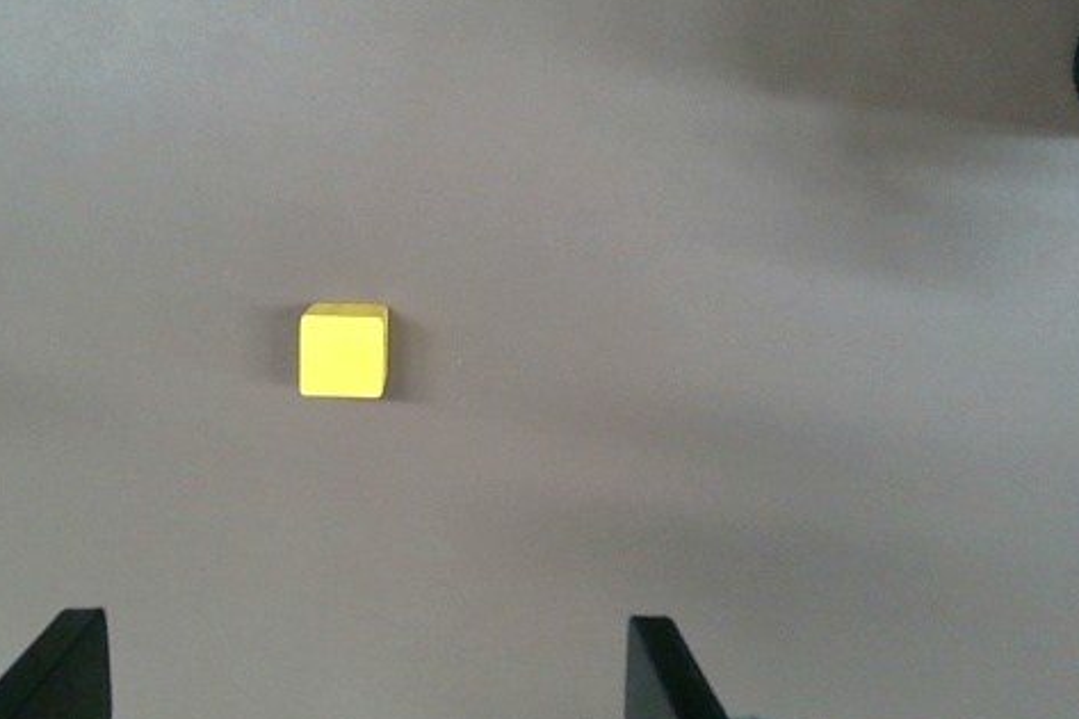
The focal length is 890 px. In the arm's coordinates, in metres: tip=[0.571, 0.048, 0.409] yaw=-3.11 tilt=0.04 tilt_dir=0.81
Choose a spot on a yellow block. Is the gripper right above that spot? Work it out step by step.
Yellow block: pixel (345, 336)
Going straight down, the gripper lands at: (429, 316)
Offset right in the image ≈ -0.048 m
Offset up in the image ≈ -0.004 m
Image right, in the arm's axes = (cos(yaw), sin(yaw)) = (cos(-3.11), sin(-3.11)) = (-1.000, -0.032)
Image up, in the arm's axes = (-sin(yaw), cos(yaw)) = (0.032, -1.000)
Move = offset right × image right + offset up × image up = -0.048 × (-1.000, -0.032) + (-0.004) × (0.032, -1.000) = (0.048, 0.006) m
Goal = tip + move = (0.571, 0.048) + (0.048, 0.006) = (0.619, 0.054) m
Length of the move = √(0.048² + 0.006²) = 0.048 m
Lined up (within 0.02 m)? 0.048 ≥ 0.02, so no
